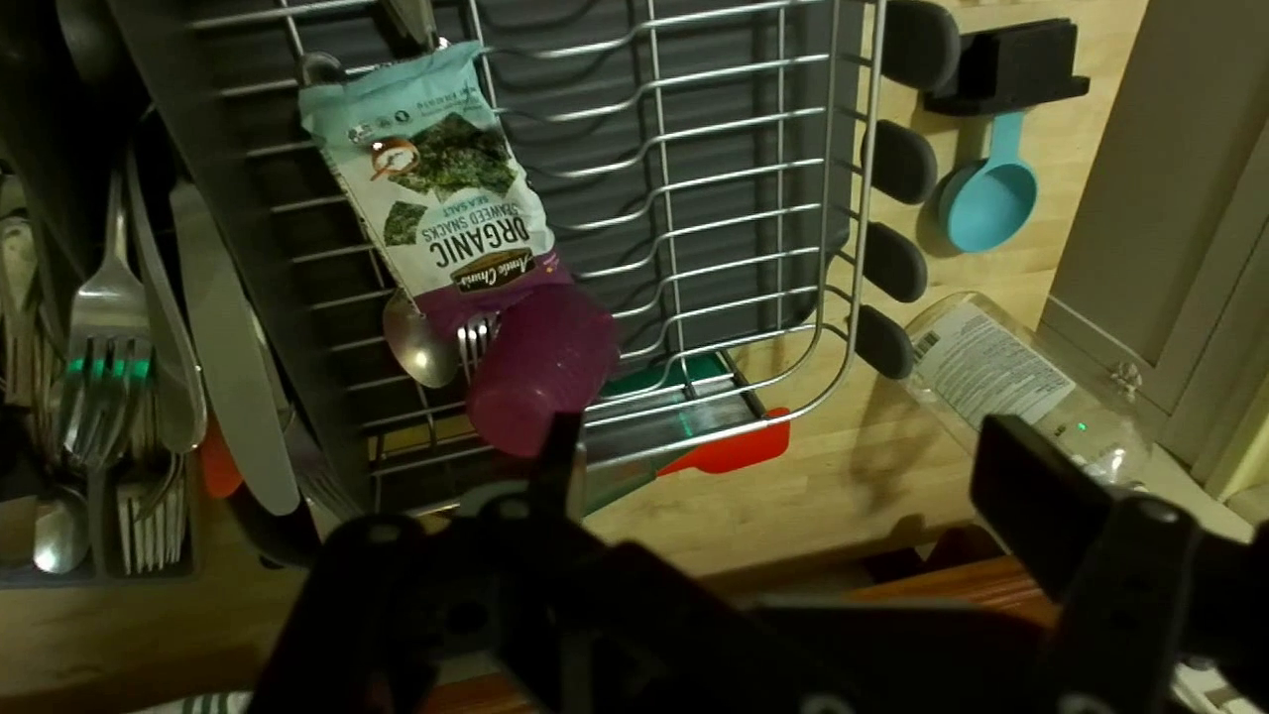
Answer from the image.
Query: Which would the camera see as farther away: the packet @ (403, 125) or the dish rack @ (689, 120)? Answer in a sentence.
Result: Between the packet @ (403, 125) and the dish rack @ (689, 120), the one lying at greater depth is the dish rack.
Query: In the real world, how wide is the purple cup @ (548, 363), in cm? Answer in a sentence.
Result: The purple cup @ (548, 363) measures 6.3 cm across.
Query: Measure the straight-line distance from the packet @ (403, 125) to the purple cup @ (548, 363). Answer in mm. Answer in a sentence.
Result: The direct distance between the packet @ (403, 125) and the purple cup @ (548, 363) works out to 136 mm.
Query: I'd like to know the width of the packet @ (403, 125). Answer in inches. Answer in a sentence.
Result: In reality, the packet @ (403, 125) is 3.3 in wide.
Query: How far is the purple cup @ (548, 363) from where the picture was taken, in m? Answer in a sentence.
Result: From the lens, the purple cup @ (548, 363) is about 0.386 m away.
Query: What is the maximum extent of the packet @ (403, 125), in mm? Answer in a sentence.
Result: Tip to tip, the packet @ (403, 125) measures about 131 mm.
